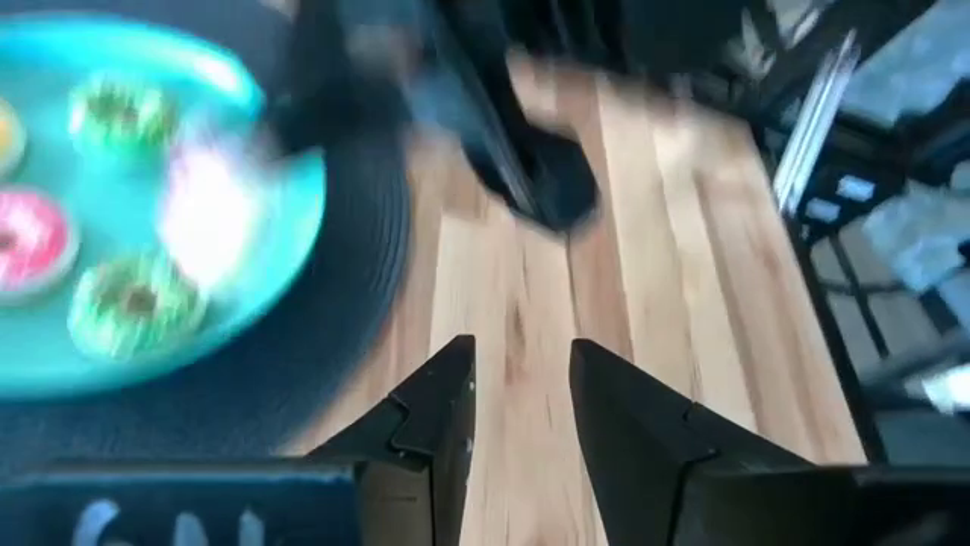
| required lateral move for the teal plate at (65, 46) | Left. |
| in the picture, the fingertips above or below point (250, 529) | Above. |
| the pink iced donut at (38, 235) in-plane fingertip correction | Left 0.206 metres and up 0.000 metres. |
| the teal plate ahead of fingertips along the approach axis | 0.195 metres. |
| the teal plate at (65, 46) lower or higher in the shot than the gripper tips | Higher. |
